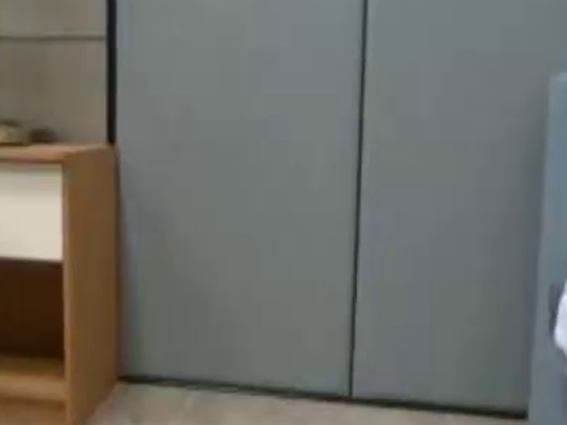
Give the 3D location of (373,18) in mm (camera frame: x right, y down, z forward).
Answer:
(178, -296, 1505)

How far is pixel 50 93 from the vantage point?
5.106 ft

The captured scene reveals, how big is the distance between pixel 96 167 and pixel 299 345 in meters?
0.527

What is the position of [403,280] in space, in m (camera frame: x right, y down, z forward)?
(0.251, 0.112, 1.538)

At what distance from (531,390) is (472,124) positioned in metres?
0.419

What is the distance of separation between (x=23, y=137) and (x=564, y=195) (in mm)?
1035

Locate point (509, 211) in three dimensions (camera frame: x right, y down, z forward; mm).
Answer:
(458, 1, 1503)

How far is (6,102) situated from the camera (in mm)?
1566

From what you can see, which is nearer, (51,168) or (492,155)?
(51,168)

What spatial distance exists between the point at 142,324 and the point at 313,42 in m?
0.603

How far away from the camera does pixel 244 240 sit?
156.4 cm

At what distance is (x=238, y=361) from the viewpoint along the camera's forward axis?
158.9 cm

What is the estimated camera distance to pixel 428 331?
1539 millimetres

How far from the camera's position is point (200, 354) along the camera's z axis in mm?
1596

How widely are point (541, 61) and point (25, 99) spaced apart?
3.581 feet

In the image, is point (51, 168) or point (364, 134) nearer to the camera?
point (51, 168)

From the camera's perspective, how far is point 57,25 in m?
1.539

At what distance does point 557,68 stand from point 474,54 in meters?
0.160

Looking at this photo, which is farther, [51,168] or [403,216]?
[403,216]

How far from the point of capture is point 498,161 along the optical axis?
1.499 meters

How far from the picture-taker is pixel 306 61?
1522 millimetres
